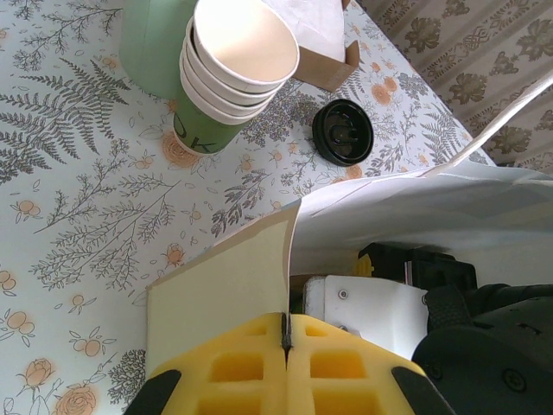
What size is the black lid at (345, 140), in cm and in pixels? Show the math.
Real size: about 8.9 cm
Opposite edges: (332, 101), (353, 164)
Size in pixels = sqrt((353 - 332)^2 + (164 - 101)^2) = 66 px
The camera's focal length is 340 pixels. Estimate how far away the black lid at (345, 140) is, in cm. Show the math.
Depth = focal length * real size / size in pixels = 340 * 8.9 / 66 = 45.8 cm
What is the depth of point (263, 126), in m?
0.438
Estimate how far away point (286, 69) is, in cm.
27.2
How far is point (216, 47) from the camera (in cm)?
24.8
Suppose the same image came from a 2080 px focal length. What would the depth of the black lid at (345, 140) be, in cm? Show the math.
Depth = focal length * real size / size in pixels = 2080 * 8.9 / 66 = 280.5 cm
